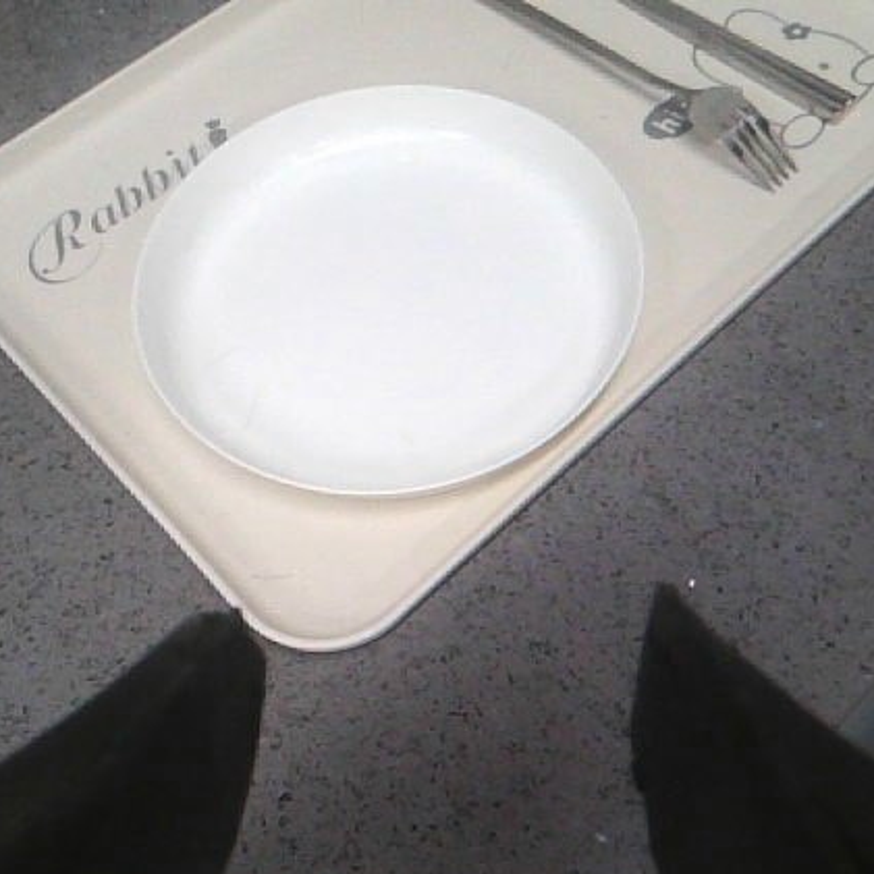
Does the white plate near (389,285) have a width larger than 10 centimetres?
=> yep
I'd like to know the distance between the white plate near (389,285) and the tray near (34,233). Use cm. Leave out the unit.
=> 15.0
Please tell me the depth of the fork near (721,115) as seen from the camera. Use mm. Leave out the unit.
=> 418
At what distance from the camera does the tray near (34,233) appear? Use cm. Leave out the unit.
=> 41.3
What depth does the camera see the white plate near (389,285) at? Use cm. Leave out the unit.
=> 38.5
